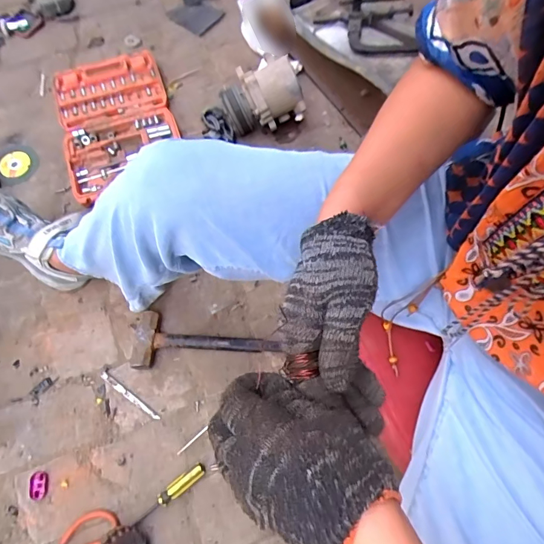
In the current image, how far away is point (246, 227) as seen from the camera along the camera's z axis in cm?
40.3

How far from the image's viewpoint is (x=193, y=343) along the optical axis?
72.7 centimetres

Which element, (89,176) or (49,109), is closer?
(89,176)

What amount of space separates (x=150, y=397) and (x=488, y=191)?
62.5cm

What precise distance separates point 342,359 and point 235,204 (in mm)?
192

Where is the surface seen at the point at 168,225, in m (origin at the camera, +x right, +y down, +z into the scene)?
(-0.104, -0.047, 0.404)

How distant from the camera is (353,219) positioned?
28.8 cm

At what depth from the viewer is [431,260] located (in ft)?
1.434

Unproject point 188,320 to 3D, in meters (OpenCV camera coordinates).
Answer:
(-0.162, 0.093, 0.775)

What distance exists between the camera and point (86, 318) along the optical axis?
771mm

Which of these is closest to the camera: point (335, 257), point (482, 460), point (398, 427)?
point (335, 257)

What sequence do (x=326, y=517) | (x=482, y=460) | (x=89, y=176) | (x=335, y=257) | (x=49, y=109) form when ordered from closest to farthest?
(x=326, y=517), (x=335, y=257), (x=482, y=460), (x=89, y=176), (x=49, y=109)

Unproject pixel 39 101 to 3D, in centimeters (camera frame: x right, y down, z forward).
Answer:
(-58.3, -42.8, 100.5)

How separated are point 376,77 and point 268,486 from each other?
83.7 centimetres

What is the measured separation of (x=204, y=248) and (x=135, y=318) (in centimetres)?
41.1

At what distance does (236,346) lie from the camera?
727 millimetres

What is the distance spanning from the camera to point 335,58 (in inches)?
35.96

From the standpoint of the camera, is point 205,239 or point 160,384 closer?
point 205,239

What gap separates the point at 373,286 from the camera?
27.5 cm

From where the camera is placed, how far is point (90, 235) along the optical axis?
0.555 meters

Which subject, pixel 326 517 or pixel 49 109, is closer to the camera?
pixel 326 517

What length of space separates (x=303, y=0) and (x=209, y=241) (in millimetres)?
942

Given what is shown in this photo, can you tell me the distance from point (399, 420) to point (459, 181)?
0.292 metres
